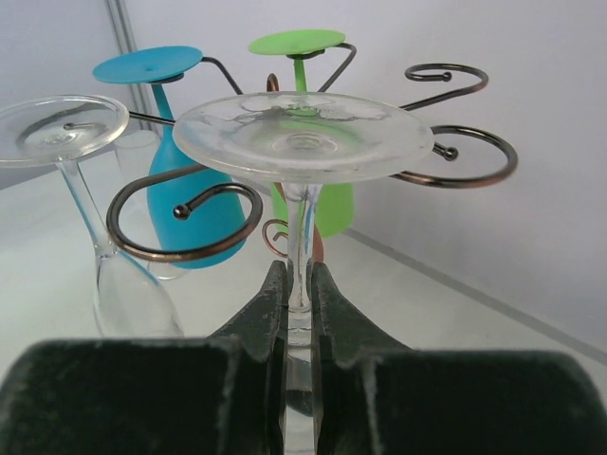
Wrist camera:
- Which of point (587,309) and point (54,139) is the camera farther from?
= point (587,309)
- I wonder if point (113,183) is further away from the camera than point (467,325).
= Yes.
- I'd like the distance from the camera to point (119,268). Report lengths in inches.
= 9.2
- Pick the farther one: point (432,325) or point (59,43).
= point (59,43)
